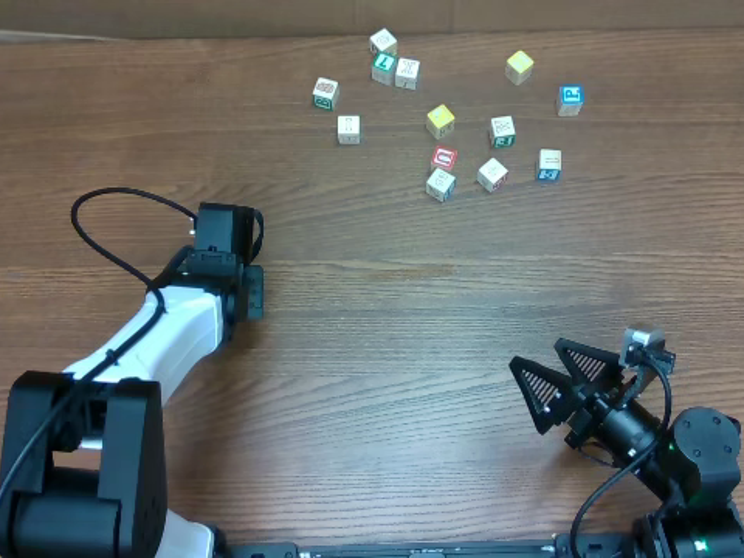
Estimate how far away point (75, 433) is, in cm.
48.7
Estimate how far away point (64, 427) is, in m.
0.49
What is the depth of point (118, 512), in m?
0.45
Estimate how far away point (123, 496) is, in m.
0.44
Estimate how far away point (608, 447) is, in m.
0.71
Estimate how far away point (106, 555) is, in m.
0.44
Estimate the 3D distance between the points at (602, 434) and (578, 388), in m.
0.06
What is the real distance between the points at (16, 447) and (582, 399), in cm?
48.0
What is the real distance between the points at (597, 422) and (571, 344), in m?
0.12
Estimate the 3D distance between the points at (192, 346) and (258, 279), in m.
0.26
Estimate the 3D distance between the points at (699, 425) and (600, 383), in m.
0.11
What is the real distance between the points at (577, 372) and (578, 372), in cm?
0.2
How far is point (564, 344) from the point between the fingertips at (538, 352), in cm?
4.7
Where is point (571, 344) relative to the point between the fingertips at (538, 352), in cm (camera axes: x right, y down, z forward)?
4.2, -0.6, 2.5
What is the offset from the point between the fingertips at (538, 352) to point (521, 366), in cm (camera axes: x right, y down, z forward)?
-2.7, 1.0, -4.5
